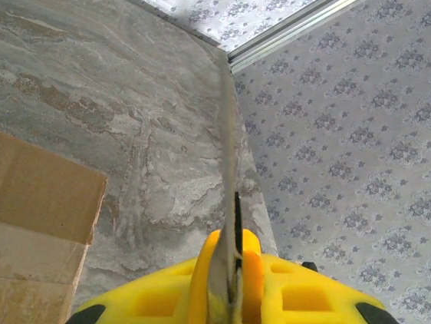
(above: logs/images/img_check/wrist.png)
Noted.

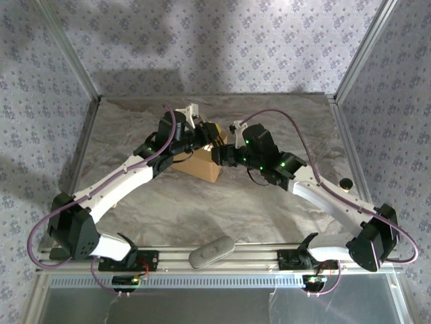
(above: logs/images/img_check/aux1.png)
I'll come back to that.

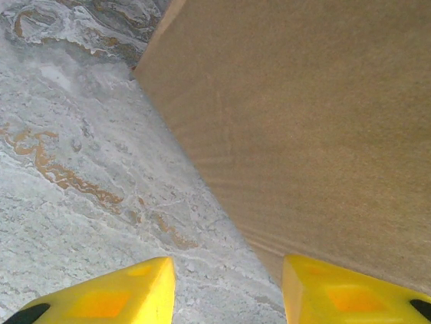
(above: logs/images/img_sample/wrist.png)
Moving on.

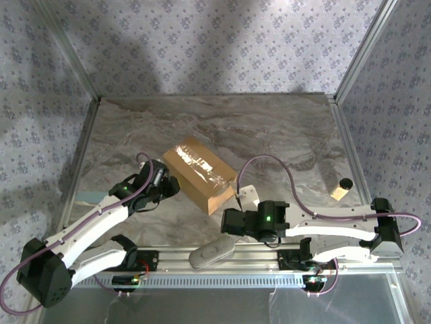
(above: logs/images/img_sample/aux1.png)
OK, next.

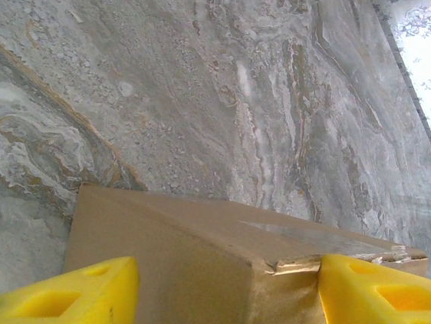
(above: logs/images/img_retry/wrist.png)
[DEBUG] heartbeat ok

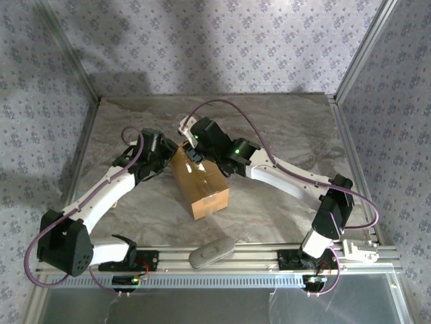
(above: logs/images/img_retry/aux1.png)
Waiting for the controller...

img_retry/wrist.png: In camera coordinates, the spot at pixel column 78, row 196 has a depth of 20cm.
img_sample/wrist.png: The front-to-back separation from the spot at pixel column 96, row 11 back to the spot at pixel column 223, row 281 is 3cm.
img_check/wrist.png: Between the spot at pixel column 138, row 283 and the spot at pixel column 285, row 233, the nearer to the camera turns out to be the spot at pixel column 138, row 283.
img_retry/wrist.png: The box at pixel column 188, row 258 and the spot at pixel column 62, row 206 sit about 13cm from each other.
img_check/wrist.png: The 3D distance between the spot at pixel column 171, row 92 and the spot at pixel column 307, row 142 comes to 35cm.
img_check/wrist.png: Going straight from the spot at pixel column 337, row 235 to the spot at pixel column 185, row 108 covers 43cm.
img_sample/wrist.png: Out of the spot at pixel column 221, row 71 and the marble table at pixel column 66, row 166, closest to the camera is the spot at pixel column 221, row 71.
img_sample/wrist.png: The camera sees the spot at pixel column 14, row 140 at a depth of 15cm.
